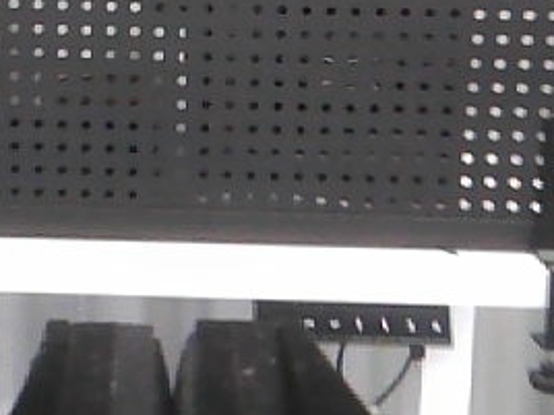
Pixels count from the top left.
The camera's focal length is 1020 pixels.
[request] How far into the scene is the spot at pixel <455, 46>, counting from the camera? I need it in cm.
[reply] 67.8 cm
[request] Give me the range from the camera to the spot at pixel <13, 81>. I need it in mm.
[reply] 662 mm
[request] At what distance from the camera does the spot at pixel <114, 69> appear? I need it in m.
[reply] 0.664 m
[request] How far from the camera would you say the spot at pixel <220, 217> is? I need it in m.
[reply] 0.699 m
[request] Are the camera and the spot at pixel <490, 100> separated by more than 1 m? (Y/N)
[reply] N
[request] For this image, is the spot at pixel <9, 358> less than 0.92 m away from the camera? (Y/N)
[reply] N
